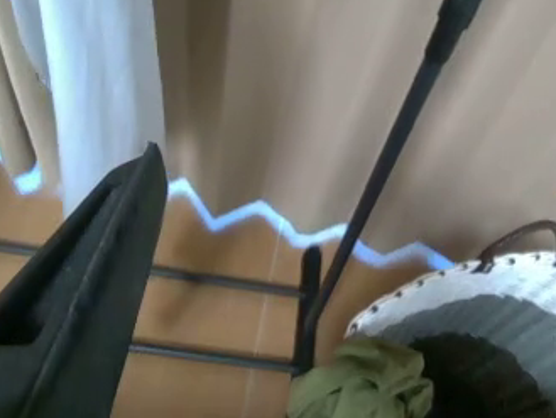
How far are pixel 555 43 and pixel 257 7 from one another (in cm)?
45.4

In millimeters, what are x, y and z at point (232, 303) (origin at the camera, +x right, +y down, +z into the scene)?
(-85, 188, 1110)

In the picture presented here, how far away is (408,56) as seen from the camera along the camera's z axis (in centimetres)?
85.5

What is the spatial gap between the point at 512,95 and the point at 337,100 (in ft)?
0.98

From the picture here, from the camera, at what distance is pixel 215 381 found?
1.03 meters

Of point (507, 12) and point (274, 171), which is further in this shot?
point (274, 171)

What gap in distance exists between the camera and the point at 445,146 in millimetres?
1008

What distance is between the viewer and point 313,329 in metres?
1.08

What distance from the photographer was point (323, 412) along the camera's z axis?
65.0 cm

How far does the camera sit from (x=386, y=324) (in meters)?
0.76

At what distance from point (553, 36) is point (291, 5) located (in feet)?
1.30

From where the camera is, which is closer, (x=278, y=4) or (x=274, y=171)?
(x=278, y=4)

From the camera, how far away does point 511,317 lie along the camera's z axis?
91.4cm

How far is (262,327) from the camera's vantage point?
3.584 ft

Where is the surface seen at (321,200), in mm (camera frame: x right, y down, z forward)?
(99, -17, 1174)

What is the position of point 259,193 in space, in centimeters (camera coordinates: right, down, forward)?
(-3.5, -3.2, 120.7)

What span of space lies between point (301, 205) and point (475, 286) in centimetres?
45.8

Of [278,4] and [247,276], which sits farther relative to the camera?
[247,276]

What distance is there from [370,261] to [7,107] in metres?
0.77

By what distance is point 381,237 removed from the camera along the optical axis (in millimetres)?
1232

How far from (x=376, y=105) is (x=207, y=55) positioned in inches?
11.70
